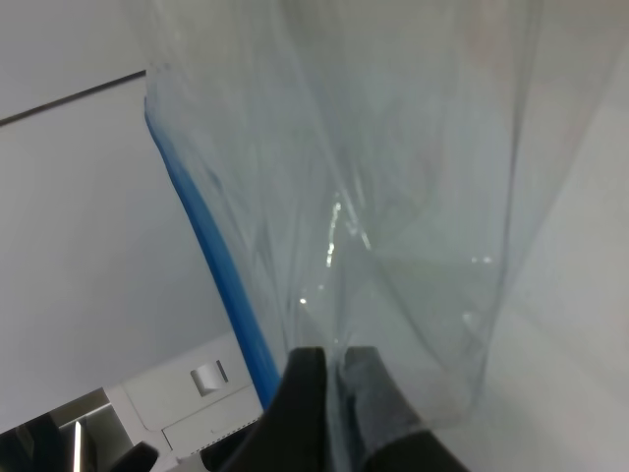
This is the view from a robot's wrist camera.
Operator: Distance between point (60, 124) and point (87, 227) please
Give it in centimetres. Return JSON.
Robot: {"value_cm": 9.5}
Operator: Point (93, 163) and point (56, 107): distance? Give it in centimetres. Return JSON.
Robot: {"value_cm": 5.3}
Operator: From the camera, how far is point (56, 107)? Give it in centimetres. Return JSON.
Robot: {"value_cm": 47.5}
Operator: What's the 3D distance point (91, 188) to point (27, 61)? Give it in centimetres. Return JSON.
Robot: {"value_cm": 11.2}
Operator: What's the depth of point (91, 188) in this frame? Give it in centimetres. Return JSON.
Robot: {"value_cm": 51.4}
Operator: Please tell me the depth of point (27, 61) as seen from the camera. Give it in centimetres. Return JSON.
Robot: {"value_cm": 45.3}
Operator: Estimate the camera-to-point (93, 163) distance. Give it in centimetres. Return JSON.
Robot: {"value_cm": 50.4}
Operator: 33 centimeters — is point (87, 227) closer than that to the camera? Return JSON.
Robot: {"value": false}
